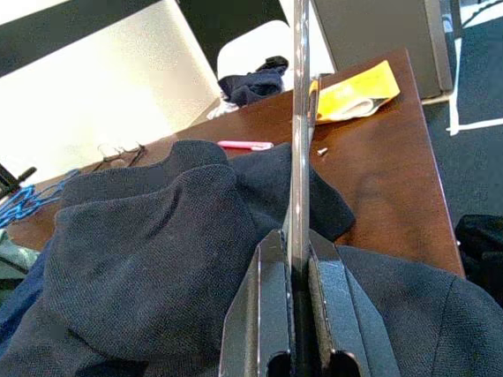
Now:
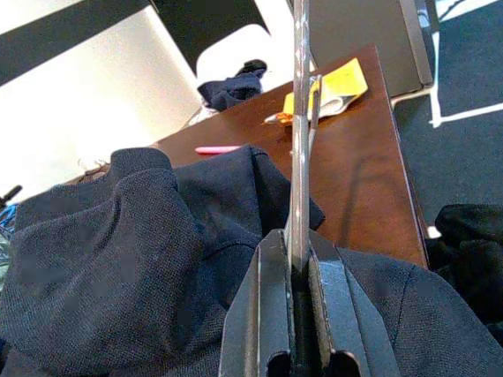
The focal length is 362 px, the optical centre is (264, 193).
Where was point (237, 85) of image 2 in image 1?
[259, 80]
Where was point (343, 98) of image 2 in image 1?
[373, 100]
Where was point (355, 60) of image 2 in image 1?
[385, 62]
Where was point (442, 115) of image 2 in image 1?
[460, 123]
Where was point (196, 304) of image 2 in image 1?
hidden
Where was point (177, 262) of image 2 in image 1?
[233, 256]
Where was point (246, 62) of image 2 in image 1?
[268, 58]
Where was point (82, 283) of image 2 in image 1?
[134, 270]
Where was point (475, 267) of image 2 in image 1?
[495, 279]
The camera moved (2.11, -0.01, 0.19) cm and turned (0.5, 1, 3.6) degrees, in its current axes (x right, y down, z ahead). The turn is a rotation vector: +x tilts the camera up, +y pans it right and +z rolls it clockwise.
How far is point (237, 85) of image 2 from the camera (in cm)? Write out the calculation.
In image 1: (259, 80)
Lens distortion: small
With the camera's turn undone = (259, 80) rotated by (-0.5, -1, -3.6) degrees = (246, 84)
Parallax in x = 246 - 237 = 9 px, too small to triangulate
Estimated depth ≈ 91.8 cm
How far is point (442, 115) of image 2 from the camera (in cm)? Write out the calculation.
In image 1: (460, 123)
Lens distortion: small
With the camera's turn undone = (460, 123) rotated by (-0.5, -1, -3.6) degrees = (447, 115)
Parallax in x = 447 - 442 = 5 px, too small to triangulate
Estimated depth ≈ 132.6 cm
